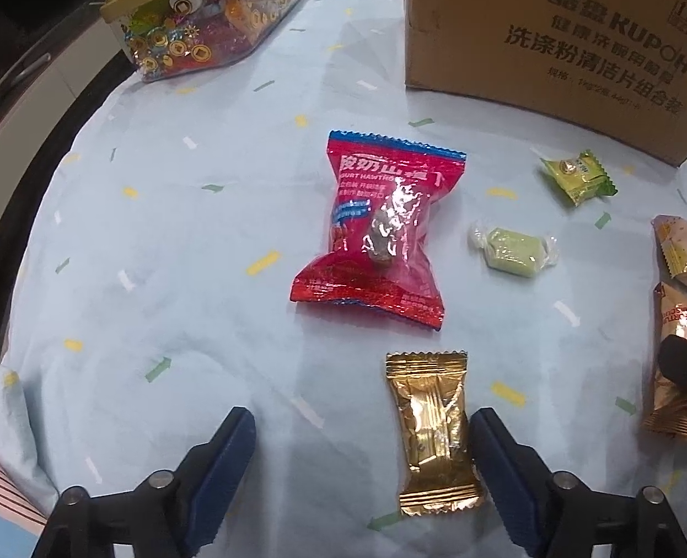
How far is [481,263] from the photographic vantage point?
0.442 feet

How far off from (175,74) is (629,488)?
40.3 cm

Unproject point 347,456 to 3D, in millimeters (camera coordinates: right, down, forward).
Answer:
(1, 62, 108)

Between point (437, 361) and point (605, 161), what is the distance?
0.177 meters

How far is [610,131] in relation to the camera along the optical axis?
16.4 centimetres

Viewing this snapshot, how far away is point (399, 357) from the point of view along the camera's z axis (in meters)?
0.117

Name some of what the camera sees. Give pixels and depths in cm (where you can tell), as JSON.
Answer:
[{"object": "gold-lidded clear candy box", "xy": [199, 20]}, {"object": "red packet", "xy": [379, 230], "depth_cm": 11.5}, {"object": "gold packet", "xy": [434, 434], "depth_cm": 10.4}]

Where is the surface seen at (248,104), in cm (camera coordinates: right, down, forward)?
(-6.1, -11.4, 19.3)

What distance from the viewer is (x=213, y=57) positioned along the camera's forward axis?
0.216 m

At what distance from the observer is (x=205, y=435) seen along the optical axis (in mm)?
114

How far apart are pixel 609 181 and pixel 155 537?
0.236 meters

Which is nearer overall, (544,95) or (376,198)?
(376,198)

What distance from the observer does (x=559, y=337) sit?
119 millimetres

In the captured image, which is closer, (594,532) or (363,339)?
(594,532)

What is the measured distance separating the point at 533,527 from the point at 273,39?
0.338 meters

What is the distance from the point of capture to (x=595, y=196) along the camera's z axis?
0.485ft

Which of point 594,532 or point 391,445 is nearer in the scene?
point 594,532

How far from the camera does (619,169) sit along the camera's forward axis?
0.157 meters
